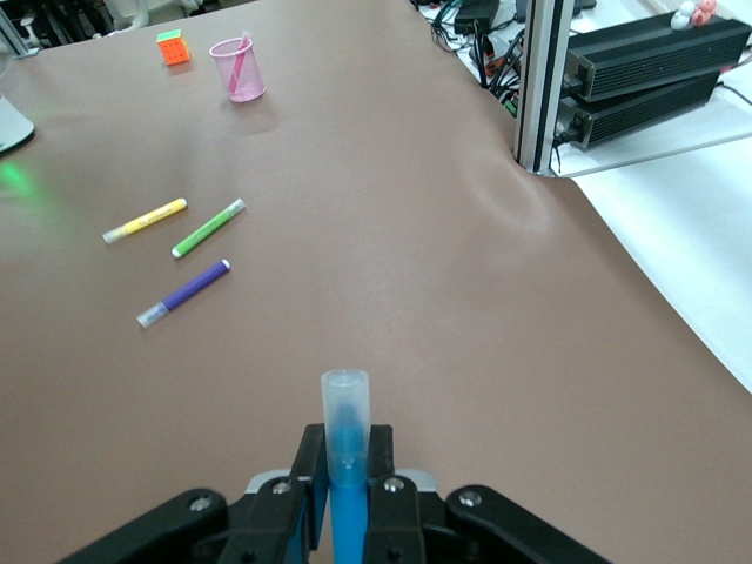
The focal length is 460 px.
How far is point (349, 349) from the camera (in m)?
0.499
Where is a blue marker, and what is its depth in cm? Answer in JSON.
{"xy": [343, 387], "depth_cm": 14.5}
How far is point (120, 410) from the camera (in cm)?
48.7
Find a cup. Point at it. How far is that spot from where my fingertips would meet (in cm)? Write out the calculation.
Where the fingertips would meet: at (348, 449), depth ≈ 16.4 cm
Cup: at (236, 59), depth ≈ 88.9 cm
Ahead = object depth - fingertip depth = 88.9 - 16.4 = 72.5 cm
Right of the fingertips ≈ -26.9 cm
Down from the fingertips ≈ -50.2 cm
Distance = √(ahead² + right² + down²) = √(72.5² + (-26.9)² + (-50.2)²) = 92.2 cm
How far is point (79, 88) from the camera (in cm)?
115.0
